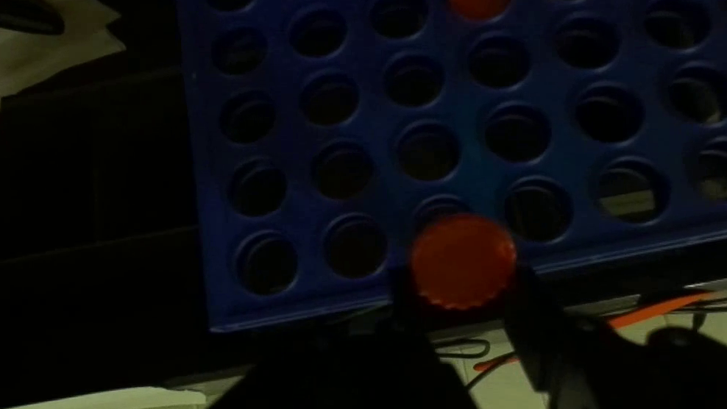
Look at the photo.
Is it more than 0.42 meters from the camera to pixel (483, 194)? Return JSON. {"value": false}
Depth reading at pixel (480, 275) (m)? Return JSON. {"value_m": 0.152}
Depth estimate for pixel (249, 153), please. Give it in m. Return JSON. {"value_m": 0.223}
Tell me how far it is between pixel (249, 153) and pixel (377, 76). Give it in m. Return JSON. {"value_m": 0.062}
